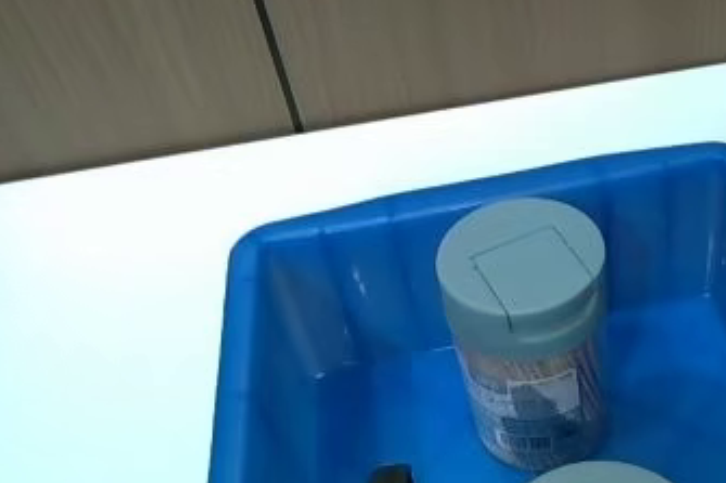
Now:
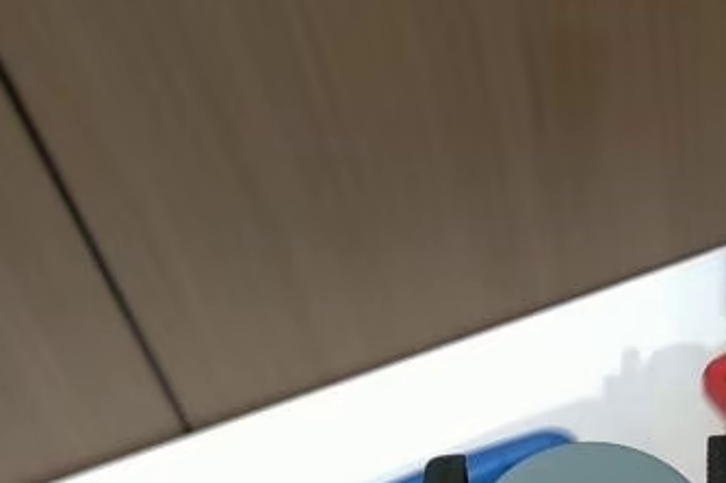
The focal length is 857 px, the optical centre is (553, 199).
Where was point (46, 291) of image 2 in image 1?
out of view
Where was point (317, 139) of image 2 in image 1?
out of view
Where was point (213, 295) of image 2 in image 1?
out of view
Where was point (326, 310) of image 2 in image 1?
[463, 21]
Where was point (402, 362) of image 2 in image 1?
[535, 100]
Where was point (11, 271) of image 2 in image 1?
out of view
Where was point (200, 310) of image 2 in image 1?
out of view
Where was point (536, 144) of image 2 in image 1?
out of view
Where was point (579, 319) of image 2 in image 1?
out of view
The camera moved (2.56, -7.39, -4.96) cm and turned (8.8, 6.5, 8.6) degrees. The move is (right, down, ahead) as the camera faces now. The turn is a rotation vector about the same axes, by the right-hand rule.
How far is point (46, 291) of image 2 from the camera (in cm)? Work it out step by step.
Match in image 1: out of view, so can't triangulate
Depth by eye ≈ 40.9 cm
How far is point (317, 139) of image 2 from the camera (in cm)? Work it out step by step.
Match in image 1: out of view, so can't triangulate
Depth by eye ≈ 42.9 cm
